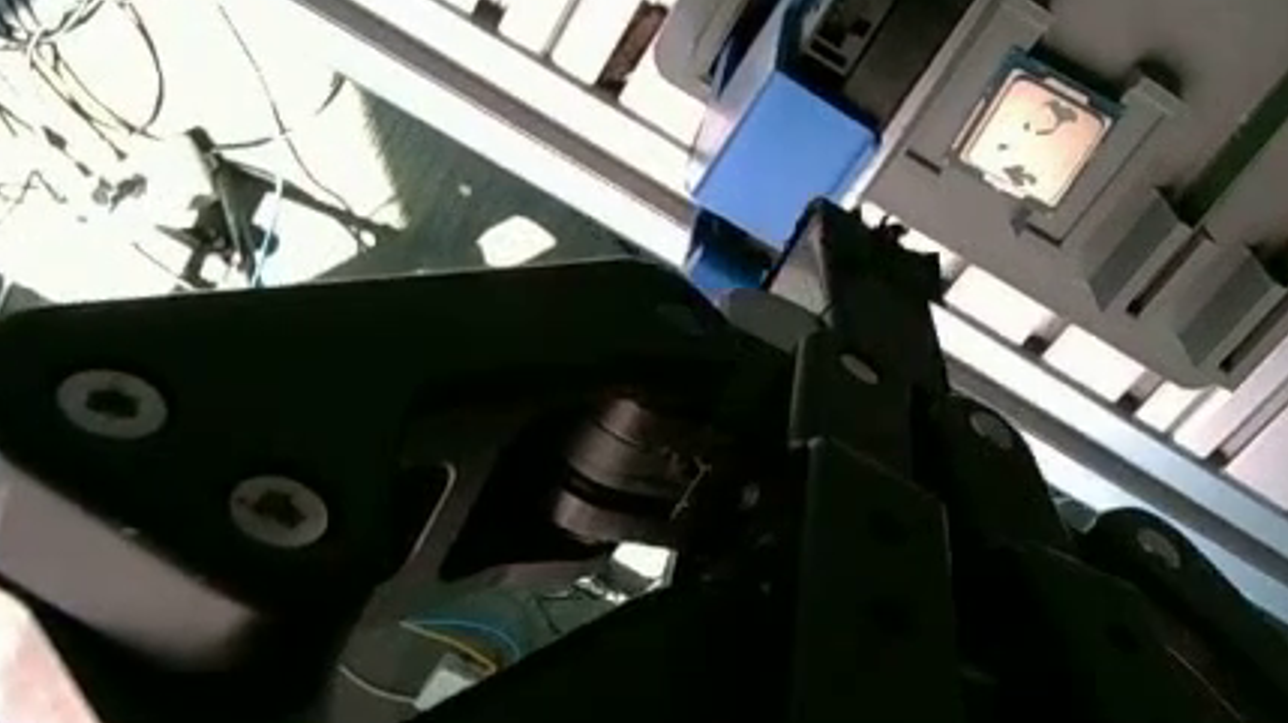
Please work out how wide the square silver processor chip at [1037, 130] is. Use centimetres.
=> Approximately 3.2 centimetres.
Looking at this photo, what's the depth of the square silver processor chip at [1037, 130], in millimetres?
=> Approximately 330 millimetres.
